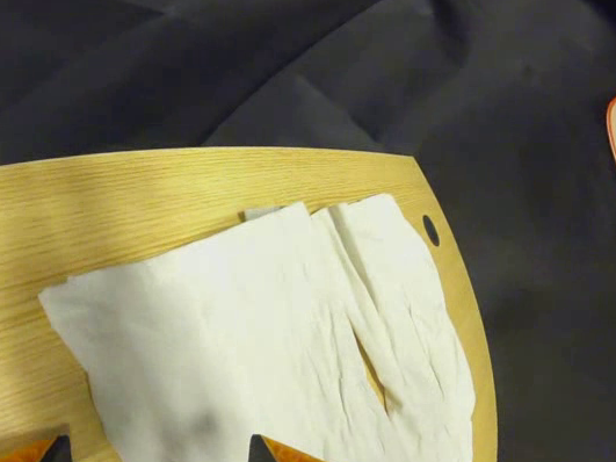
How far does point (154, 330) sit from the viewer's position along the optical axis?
171 millimetres

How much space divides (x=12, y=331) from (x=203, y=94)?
0.559 meters

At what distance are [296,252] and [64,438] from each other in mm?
208

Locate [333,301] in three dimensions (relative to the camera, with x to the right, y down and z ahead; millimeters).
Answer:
(22, 61, 290)

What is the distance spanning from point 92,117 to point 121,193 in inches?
16.66

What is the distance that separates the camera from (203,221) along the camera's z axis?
0.752 ft

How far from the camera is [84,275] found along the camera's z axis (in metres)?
0.153

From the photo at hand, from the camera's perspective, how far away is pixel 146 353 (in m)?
0.161

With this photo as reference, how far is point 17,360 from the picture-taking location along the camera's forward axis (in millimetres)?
112

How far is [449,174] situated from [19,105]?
772mm

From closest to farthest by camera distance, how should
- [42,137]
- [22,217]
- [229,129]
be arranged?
[22,217]
[42,137]
[229,129]

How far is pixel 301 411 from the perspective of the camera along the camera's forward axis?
0.727 ft

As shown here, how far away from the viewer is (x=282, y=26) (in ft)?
1.643

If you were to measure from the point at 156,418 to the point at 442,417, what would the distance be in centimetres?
39.6

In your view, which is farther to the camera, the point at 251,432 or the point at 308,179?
the point at 308,179

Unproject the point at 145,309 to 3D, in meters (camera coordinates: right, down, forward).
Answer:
(-0.082, 0.045, 0.171)

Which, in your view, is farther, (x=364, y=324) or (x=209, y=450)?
(x=364, y=324)

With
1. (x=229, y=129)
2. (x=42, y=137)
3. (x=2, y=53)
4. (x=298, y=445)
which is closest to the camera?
(x=298, y=445)

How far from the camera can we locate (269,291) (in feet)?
0.795

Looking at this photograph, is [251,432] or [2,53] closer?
[251,432]

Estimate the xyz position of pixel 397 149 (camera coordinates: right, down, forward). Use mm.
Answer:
(202, -197, 773)

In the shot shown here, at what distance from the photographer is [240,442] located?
17.7cm

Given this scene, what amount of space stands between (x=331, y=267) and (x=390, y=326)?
0.342ft
